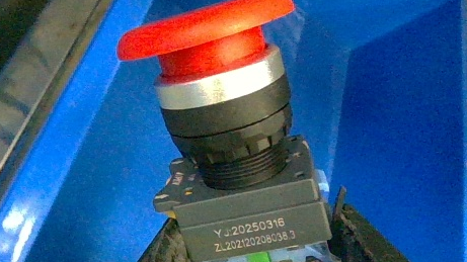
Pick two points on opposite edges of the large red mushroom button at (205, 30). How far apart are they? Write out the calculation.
Physical size ≈ 1.3 cm
Edges: (199, 8), (218, 72)
Apparent size = √((218 - 199)² + (72 - 8)²) = 67 px
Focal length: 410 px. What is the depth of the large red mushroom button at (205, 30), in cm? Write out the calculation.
Distance from the camera = focal length × physical size / apparent size = 410 × 1.3 / 67 = 8.0 cm
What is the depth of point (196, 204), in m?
0.09
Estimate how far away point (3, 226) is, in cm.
15.6
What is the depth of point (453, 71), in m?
0.45
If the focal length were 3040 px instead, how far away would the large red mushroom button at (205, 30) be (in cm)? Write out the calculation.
Distance from the camera = focal length × physical size / apparent size = 3040 × 1.3 / 67 = 59.0 cm
